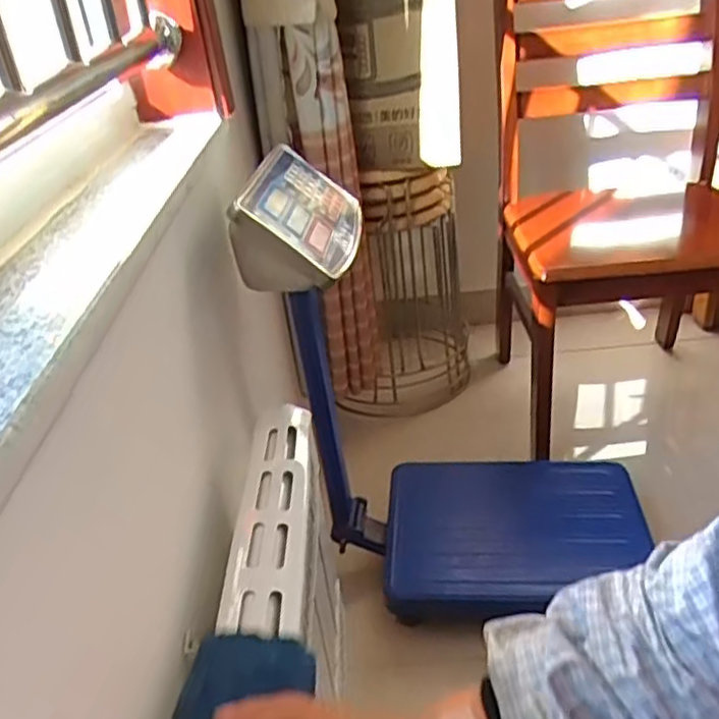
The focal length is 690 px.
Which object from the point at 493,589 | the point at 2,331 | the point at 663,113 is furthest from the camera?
the point at 663,113

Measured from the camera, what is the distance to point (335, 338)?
4.206 feet

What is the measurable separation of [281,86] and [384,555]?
0.744 metres

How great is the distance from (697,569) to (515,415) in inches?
48.57

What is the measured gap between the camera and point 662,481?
69.73 inches

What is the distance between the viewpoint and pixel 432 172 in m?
1.254

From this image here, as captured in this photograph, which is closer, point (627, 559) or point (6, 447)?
point (6, 447)

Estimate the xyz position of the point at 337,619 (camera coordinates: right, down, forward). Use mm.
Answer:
(-25, 299, 796)

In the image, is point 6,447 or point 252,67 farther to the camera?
point 252,67

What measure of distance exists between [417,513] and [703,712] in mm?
765

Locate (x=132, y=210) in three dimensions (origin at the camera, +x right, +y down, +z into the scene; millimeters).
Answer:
(-193, -127, 590)

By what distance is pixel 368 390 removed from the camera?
55.76 inches

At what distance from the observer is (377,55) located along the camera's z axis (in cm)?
113.1

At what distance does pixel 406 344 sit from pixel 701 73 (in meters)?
0.790

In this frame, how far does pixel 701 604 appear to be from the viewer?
32.1cm

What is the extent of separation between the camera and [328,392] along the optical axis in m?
0.968

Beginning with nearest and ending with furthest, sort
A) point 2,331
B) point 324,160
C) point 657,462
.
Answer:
point 2,331
point 324,160
point 657,462

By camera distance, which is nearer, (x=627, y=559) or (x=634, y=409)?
(x=627, y=559)

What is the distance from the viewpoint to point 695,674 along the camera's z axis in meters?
0.319

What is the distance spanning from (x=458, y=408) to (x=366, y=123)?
0.646 meters

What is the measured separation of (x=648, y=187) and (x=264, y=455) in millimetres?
1311

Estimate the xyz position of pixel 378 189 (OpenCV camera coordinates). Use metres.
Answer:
(0.034, -0.304, 1.242)

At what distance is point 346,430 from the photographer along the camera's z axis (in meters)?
1.468
